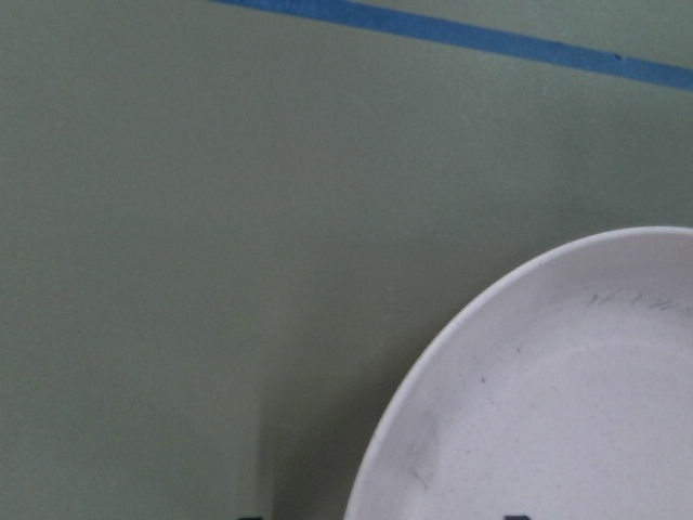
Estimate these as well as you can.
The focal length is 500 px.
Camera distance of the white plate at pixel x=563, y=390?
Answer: 17.3 cm
